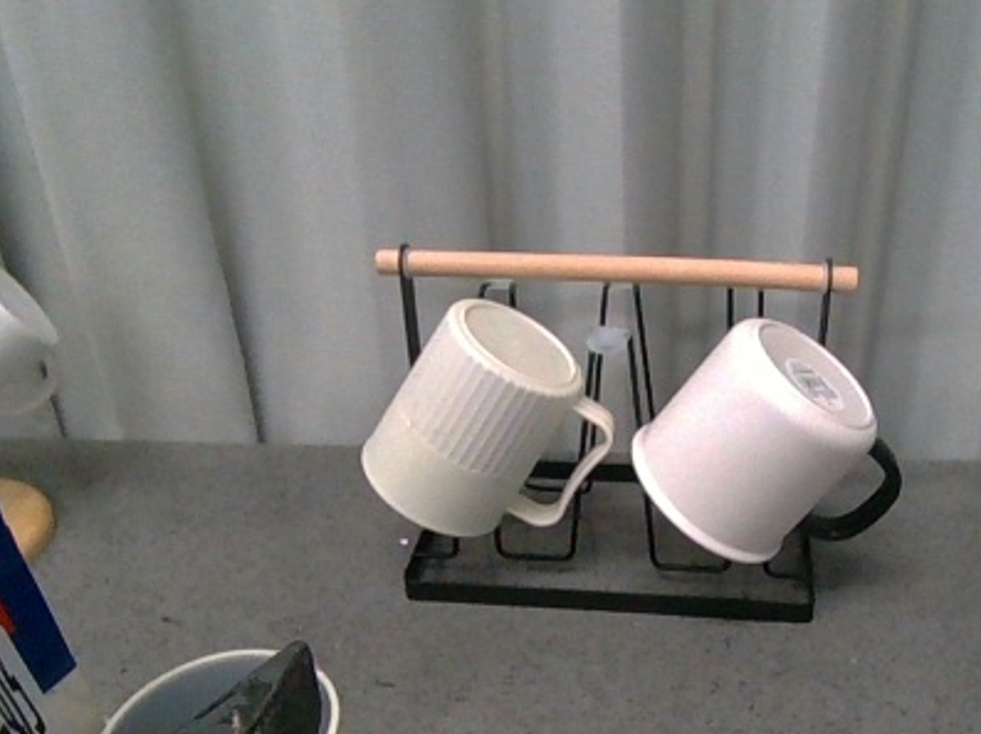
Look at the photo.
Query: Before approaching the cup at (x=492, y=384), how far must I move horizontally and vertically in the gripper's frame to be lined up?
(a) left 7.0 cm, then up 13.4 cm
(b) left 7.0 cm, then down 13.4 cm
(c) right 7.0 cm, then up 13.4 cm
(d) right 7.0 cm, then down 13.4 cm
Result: (b) left 7.0 cm, then down 13.4 cm
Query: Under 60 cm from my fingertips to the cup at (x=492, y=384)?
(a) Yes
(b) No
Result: (a) Yes
